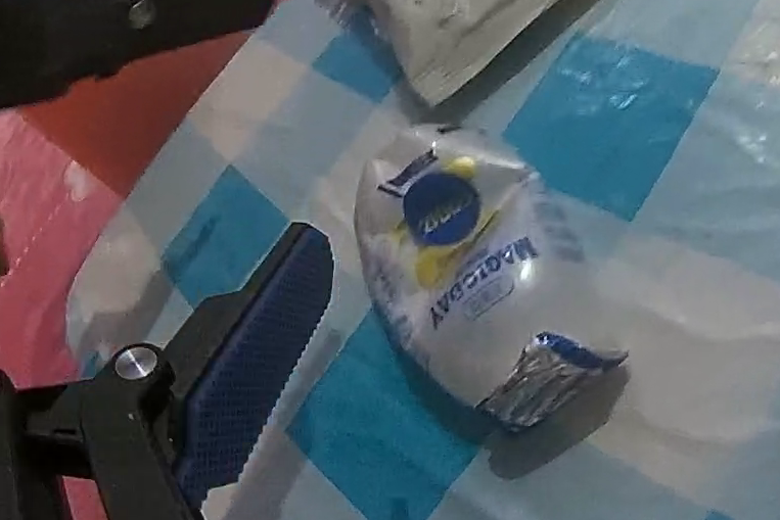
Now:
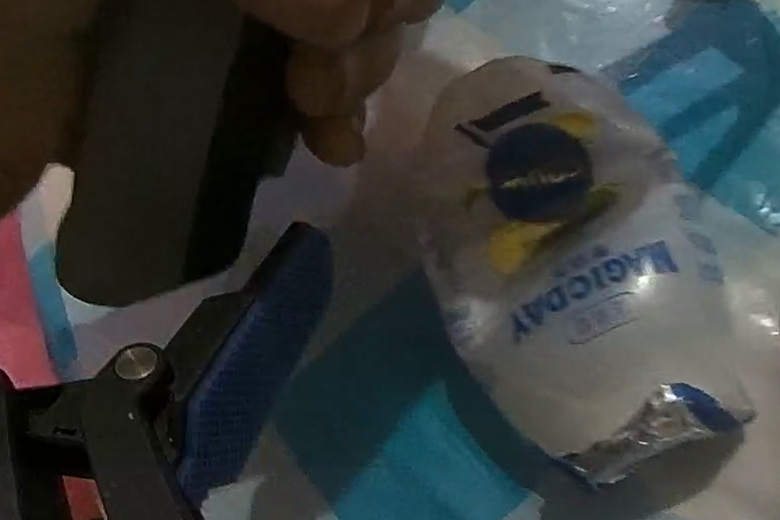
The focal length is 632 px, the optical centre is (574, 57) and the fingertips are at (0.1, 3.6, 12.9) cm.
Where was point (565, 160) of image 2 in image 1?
[459, 196]
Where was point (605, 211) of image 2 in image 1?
[491, 226]
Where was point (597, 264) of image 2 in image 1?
[480, 262]
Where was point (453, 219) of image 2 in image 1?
[386, 251]
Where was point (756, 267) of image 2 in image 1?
[621, 246]
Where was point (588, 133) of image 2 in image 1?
[470, 173]
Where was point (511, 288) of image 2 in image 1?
[431, 292]
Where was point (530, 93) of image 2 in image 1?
[425, 152]
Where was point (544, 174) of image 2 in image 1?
[445, 208]
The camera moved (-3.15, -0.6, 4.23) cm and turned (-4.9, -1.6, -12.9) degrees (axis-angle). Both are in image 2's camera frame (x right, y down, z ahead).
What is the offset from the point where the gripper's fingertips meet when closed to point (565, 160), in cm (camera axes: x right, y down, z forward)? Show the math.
In image 1: (459, 196)
Lens distortion: small
With the camera's turn undone = (459, 196) rotated by (4.9, 1.6, 12.9) degrees = (457, 114)
Disparity in x = 457 - 565 = -108 px
Pixels from centre = 457 - 574 = -117 px
Depth = (focal length · move right - pixels from centre · move ahead) / disparity = (632 · (-3.15) - (-117) · 4.23) / (-108) = (-1990.8 - (-494.91)) / (-108) = -1495.89 / (-108) = 13.9 cm
Right of the camera = (x - centre x) · depth / focal length = (565 - 574) · 13.9 / 632 = -0.2 cm
Down from the camera = (y - centre y) · depth / focal length = (160 - 57) · 13.9 / 632 = 2.3 cm
Offset = (right, down, depth) - fingertips = (-0.2, 2.3, 13.9) - (0.1, 3.6, 12.9) = (-0.3, -1.3, 1.0) cm
Between the fingers? maybe
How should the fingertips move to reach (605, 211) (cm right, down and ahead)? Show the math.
In image 1: (491, 226)
Lens distortion: small
With the camera's turn undone = (491, 226) rotated by (4.9, 1.6, 12.9) degrees = (481, 149)
Disparity in x = 481 - 605 = -124 px
Pixels from centre = 481 - 574 = -93 px
Depth = (focal length · move right - pixels from centre · move ahead) / disparity = (632 · (-3.15) - (-93) · 4.23) / (-124) = (-1990.8 - (-393.39)) / (-124) = -1597.41 / (-124) = 12.9 cm
Right of the camera = (x - centre x) · depth / focal length = (605 - 574) · 12.9 / 632 = 0.6 cm
Down from the camera = (y - centre y) · depth / focal length = (211 - 57) · 12.9 / 632 = 3.1 cm
Offset = (right, down, depth) - fingertips = (0.6, 3.1, 12.9) - (0.1, 3.6, 12.9) = (0.5, -0.5, 0.0) cm
Between the fingers? yes
